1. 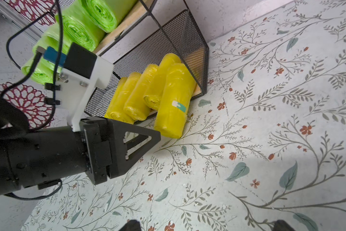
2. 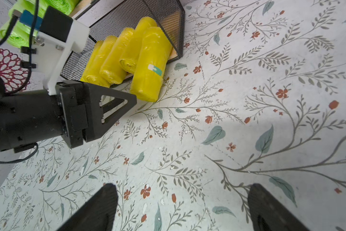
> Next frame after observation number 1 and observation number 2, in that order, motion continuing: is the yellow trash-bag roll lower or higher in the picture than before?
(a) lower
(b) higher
b
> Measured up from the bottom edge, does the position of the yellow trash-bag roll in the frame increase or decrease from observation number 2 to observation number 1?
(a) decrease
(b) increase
a
